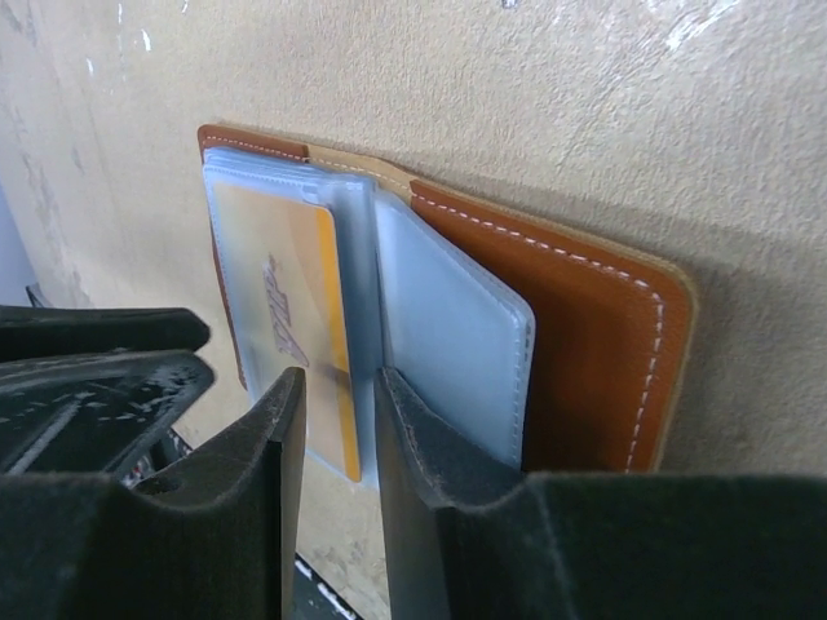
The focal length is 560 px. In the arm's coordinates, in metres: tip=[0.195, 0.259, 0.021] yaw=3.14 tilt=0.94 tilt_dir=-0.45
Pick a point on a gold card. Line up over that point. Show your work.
Gold card: at (284, 297)
Where the gripper would land: (343, 374)
Error right in the image ≈ -0.025 m
Error up in the image ≈ 0.013 m
Image right, in the arm's axes = (cos(yaw), sin(yaw)) = (cos(3.14), sin(3.14)) = (-1.000, 0.002)
Image up, in the arm's axes = (-sin(yaw), cos(yaw)) = (-0.002, -1.000)
Move = error right × image right + error up × image up = -0.025 × (-1.000, 0.002) + 0.013 × (-0.002, -1.000) = (0.025, -0.013) m
Goal = tip + move = (0.195, 0.259) + (0.025, -0.013) = (0.220, 0.246) m
Length of the move = √(0.025² + (-0.013)²) = 0.028 m
Already lined up (within 0.02 m)? 0.028 ≥ 0.02, so no
